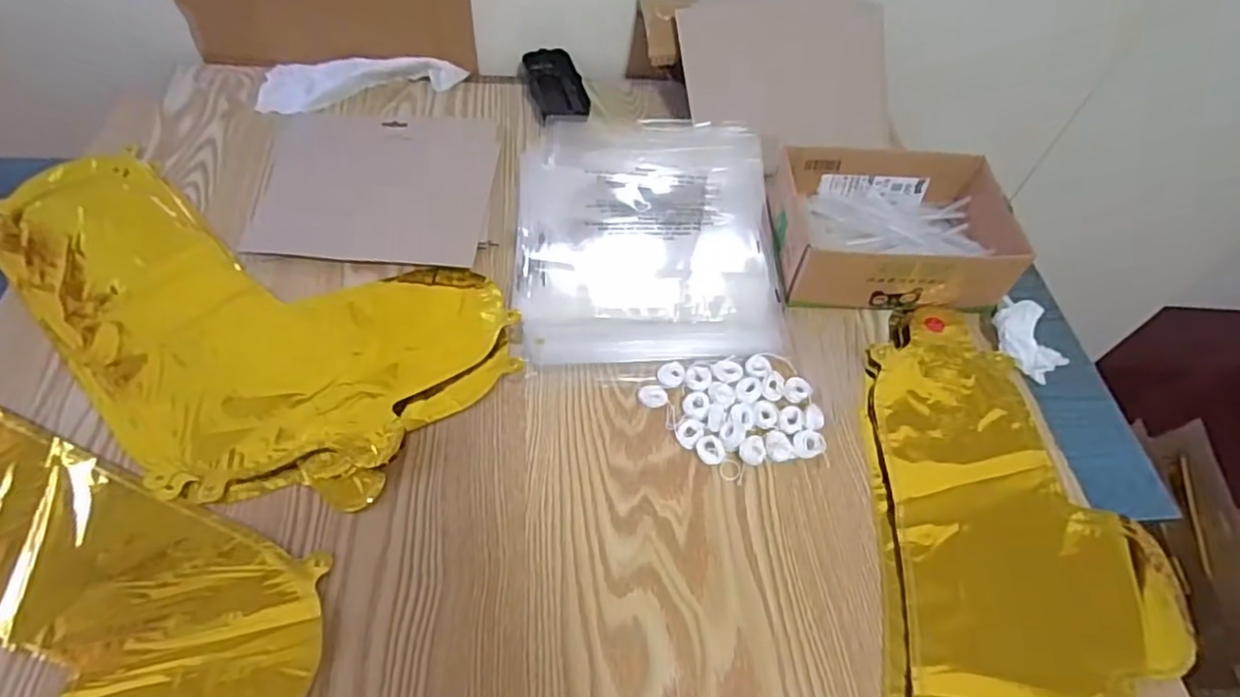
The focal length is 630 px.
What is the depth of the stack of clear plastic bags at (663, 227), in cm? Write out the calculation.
Opposite edges: (514, 265), (773, 267)
Real span ≈ 22.9 cm
Span in the image = √((773 − 514)² + (267 − 265)²) = 259 px
Depth = focal length × real span / span in the image = 630 × 22.9 / 259 = 55.7 cm
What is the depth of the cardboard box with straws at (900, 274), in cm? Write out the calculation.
Opposite edges: (771, 231), (1024, 231)
Real span ≈ 21.9 cm
Span in the image = 1024 − 771 = 253 px
Depth = focal length × real span / span in the image = 630 × 21.9 / 253 = 54.5 cm
